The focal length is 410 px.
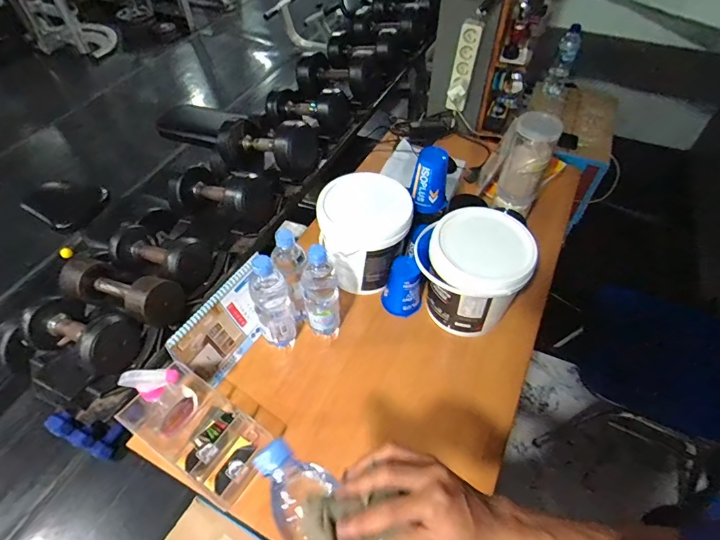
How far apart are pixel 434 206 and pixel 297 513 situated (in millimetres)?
691

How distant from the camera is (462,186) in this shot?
1.268m

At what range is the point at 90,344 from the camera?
71.0 centimetres

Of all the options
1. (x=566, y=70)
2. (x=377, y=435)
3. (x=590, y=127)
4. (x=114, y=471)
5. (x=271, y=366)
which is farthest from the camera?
(x=566, y=70)

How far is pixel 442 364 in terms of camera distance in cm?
94.4

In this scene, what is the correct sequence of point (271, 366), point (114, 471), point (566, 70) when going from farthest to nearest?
point (566, 70) → point (114, 471) → point (271, 366)

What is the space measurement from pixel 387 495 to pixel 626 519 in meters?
1.591

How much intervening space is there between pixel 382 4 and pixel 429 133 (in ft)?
4.010

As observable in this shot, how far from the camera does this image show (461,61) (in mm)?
1338

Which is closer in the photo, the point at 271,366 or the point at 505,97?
the point at 271,366

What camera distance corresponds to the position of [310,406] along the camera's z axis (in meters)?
0.776

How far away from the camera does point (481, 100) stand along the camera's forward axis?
1462mm

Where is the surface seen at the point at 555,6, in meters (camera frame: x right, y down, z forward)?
(1.010, -1.362, 2.141)

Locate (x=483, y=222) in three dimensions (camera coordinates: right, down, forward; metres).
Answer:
(0.243, -0.095, 0.817)

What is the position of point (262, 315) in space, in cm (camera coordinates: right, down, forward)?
(-18.4, 8.5, 78.1)

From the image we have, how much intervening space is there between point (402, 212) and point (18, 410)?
1.971m

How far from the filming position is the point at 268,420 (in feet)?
2.518

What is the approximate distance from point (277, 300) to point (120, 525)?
1228mm

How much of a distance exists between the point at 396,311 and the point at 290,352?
0.245 m

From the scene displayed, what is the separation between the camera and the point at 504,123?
59.52 inches

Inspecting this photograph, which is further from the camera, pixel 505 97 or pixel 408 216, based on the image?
pixel 505 97

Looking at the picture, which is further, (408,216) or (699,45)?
(699,45)

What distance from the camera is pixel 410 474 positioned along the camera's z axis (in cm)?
34.5
